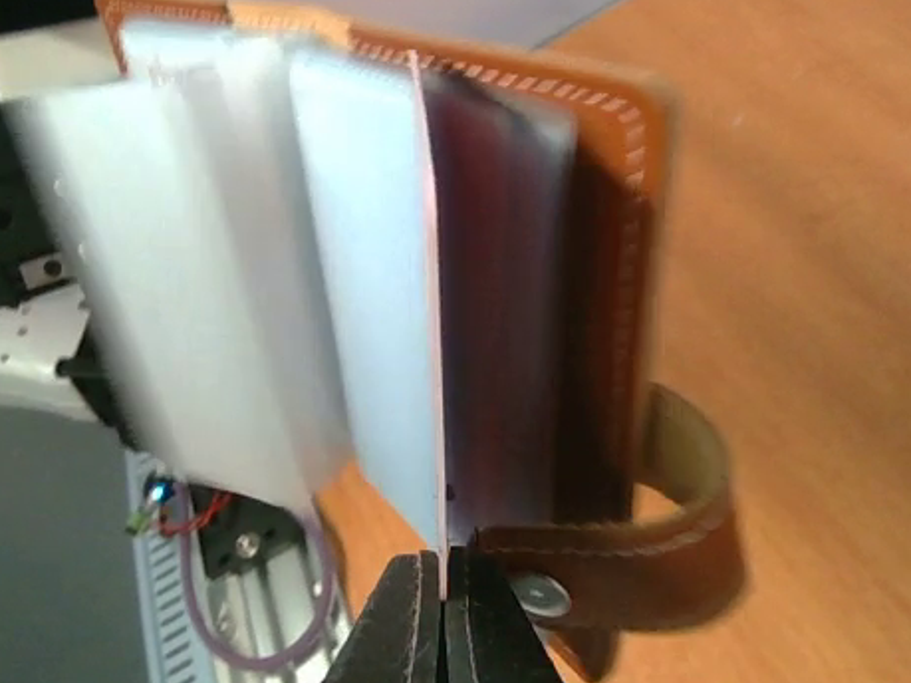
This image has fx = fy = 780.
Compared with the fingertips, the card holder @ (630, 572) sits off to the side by 1 inch to the right.
